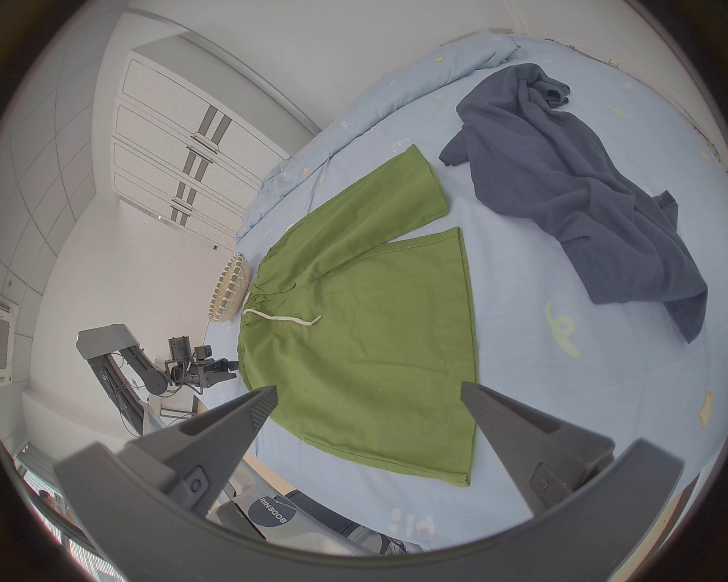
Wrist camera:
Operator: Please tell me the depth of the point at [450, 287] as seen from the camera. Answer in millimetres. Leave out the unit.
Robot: 204
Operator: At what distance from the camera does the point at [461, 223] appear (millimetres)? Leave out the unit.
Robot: 223
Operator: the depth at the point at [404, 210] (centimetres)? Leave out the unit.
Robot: 25.1
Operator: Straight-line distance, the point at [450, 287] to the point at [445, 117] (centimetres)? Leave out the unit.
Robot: 40.9
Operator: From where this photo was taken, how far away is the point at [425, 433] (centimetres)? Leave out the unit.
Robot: 15.7
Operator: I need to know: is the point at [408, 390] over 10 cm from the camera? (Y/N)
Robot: Y
